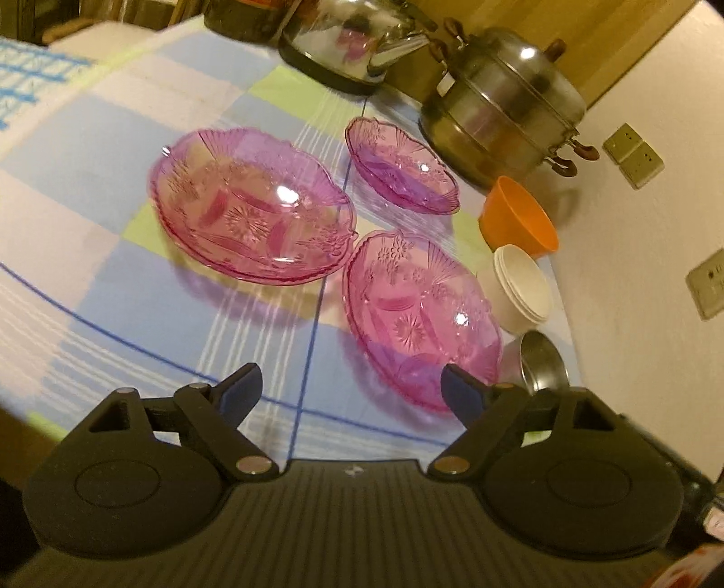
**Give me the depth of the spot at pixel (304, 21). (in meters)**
0.448

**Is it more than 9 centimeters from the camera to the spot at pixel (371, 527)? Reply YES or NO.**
NO.

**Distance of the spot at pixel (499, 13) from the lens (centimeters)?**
49.7

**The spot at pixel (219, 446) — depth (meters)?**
0.065

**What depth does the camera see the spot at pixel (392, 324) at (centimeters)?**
31.3

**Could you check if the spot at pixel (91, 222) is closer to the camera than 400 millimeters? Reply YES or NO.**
YES.

